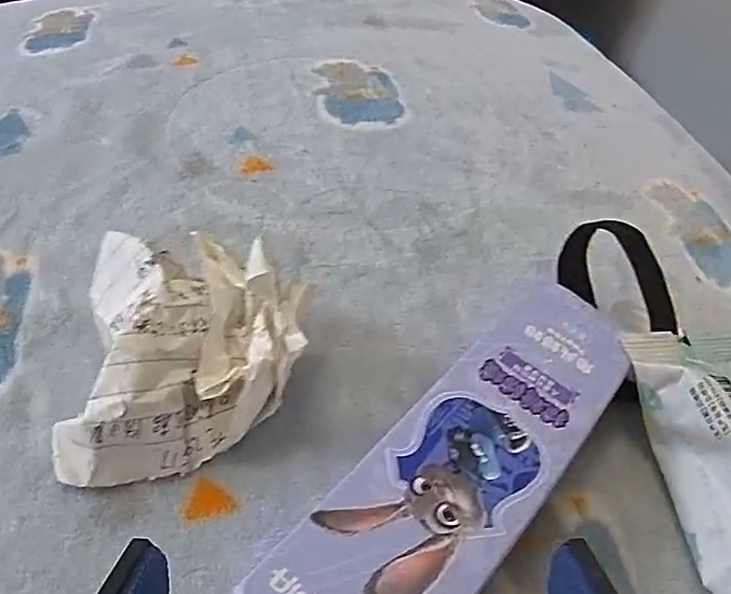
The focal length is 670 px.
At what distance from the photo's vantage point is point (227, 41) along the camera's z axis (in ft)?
1.346

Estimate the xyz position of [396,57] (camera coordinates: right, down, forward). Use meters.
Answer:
(0.020, -0.158, 0.417)

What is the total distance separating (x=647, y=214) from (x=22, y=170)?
0.313m

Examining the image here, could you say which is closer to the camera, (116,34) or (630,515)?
(630,515)

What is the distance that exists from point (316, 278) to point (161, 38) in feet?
0.836

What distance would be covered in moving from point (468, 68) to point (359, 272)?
0.743ft

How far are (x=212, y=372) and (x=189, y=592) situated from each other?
0.202 ft

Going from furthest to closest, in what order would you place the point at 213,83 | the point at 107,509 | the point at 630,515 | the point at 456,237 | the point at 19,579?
the point at 213,83 → the point at 456,237 → the point at 630,515 → the point at 107,509 → the point at 19,579

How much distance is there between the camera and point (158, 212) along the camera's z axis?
10.73 inches

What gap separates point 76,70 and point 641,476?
37.5 centimetres

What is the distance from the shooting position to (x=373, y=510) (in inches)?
5.96

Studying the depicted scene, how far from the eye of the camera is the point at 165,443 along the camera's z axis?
7.04 inches

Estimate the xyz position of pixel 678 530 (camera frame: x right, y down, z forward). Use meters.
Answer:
(0.105, 0.074, 0.193)

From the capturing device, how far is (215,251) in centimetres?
20.1

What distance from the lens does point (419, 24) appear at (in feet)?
1.551

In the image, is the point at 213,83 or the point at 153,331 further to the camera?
the point at 213,83

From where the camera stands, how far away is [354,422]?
0.682 feet

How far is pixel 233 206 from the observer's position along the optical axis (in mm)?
281

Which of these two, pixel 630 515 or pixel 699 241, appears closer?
pixel 630 515

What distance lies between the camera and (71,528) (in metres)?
0.168

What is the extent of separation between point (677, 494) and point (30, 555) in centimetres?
20.0

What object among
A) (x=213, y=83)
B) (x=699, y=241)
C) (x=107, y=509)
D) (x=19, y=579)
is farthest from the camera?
(x=213, y=83)

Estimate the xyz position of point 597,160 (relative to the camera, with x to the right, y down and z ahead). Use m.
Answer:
(0.131, -0.081, 0.358)
